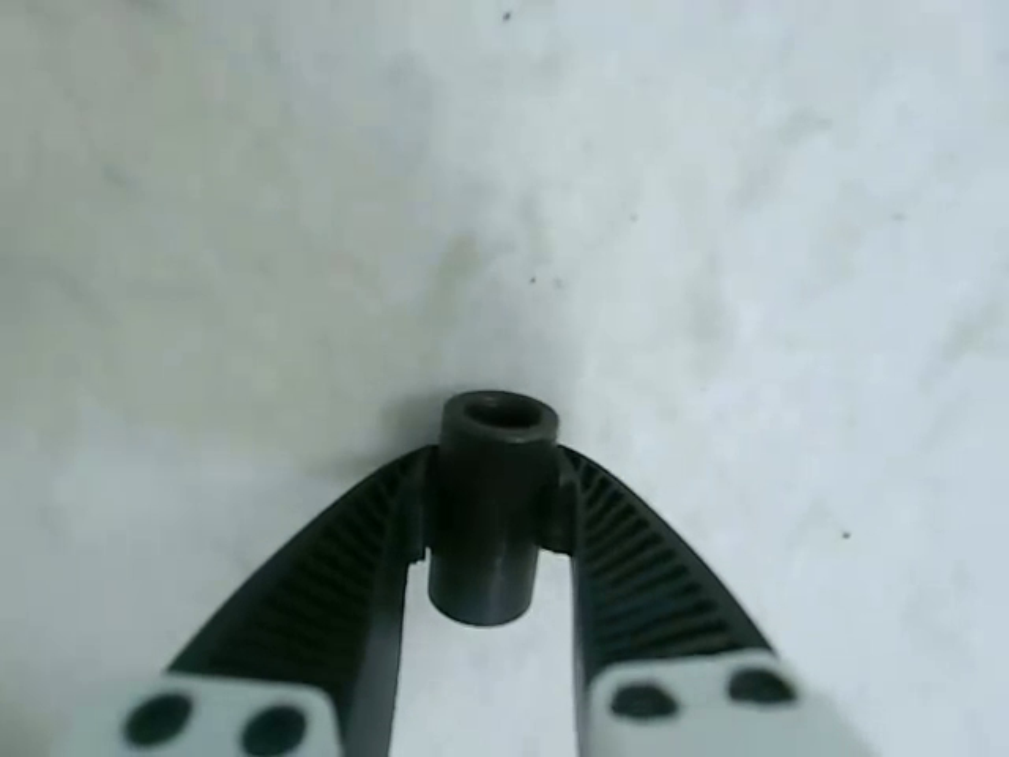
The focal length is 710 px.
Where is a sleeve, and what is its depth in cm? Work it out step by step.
Pixel: (497, 507)
Endpoints: (469, 623), (510, 392)
Span in pixels = sqrt((510 - 469)^2 + (623 - 392)^2) = 235 px
True span ≈ 4.3 cm
Distance = focal length * true span / span in pixels = 710 * 4.3 / 235 = 13.0 cm
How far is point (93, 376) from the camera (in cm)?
13.5
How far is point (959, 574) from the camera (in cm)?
16.6
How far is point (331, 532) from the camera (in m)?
0.11
